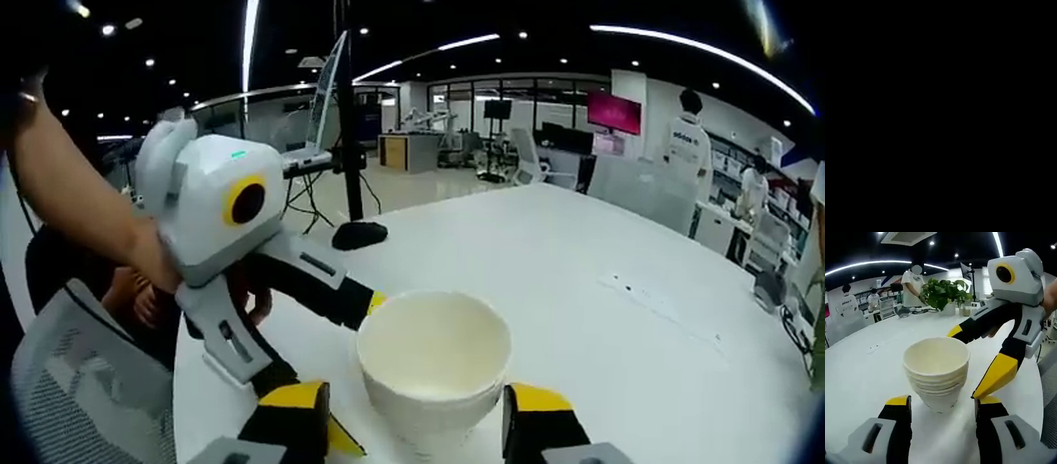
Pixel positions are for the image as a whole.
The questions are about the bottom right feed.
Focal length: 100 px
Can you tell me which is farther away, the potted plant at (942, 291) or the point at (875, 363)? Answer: The potted plant at (942, 291)
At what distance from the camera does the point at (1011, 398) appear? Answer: Approx. 15.3 centimetres
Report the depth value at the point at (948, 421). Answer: Approx. 13.9 centimetres
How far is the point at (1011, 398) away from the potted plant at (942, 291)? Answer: Approx. 67.4 centimetres
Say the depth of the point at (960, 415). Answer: Approx. 14.6 centimetres
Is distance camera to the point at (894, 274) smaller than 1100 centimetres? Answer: Yes
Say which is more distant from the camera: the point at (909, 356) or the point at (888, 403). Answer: The point at (909, 356)
